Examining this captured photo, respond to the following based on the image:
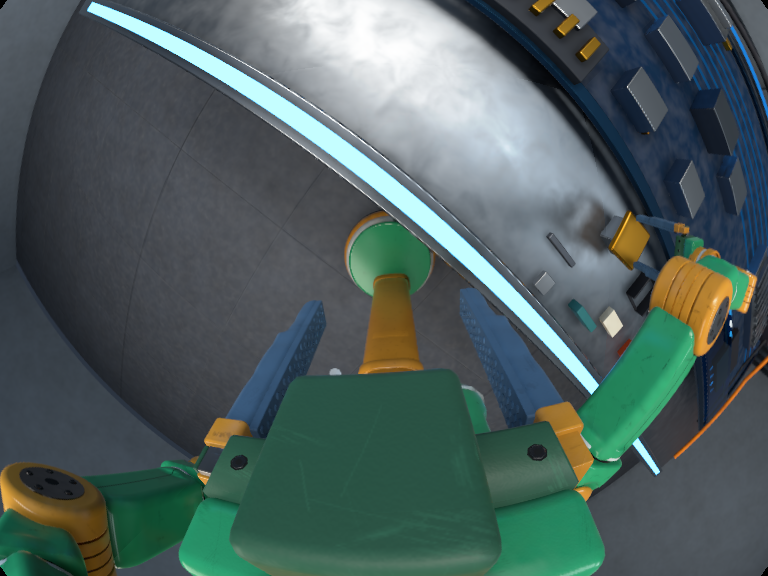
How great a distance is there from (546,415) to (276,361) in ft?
0.327

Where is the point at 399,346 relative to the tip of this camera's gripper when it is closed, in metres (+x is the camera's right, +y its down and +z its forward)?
(0.035, 0.136, 0.543)

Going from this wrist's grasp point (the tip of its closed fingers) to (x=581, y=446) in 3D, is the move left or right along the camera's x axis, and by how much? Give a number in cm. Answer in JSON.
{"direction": "right", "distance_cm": 4.8}

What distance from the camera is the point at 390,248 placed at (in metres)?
1.178

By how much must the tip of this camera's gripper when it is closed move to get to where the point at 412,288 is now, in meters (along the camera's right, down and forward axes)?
(0.120, -0.009, 1.074)

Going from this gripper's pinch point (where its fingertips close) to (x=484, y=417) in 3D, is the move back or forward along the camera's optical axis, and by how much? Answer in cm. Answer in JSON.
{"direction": "forward", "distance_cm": 9.9}

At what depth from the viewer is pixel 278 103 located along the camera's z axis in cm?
36.2

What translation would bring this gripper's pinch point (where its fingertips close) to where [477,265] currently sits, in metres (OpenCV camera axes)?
(0.150, -0.049, 0.286)

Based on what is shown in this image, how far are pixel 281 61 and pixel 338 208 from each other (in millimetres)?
955

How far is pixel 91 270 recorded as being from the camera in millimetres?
1473

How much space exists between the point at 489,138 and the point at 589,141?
214mm

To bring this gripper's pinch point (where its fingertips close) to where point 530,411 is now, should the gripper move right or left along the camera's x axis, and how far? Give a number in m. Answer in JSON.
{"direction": "right", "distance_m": 0.039}

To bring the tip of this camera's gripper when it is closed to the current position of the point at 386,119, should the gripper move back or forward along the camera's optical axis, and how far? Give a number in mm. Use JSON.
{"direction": "forward", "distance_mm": 235}

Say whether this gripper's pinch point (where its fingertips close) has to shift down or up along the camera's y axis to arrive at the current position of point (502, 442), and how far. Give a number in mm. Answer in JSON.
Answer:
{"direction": "down", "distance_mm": 23}

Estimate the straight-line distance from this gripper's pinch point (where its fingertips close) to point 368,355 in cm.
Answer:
55.4

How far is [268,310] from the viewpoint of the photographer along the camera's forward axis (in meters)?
1.532

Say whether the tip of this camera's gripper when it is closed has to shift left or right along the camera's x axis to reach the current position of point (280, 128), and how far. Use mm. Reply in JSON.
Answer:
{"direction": "left", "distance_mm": 170}

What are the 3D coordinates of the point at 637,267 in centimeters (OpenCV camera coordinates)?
(47.9, -3.9, 39.0)

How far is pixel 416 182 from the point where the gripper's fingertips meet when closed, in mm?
309

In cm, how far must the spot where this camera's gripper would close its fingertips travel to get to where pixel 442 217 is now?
30.9
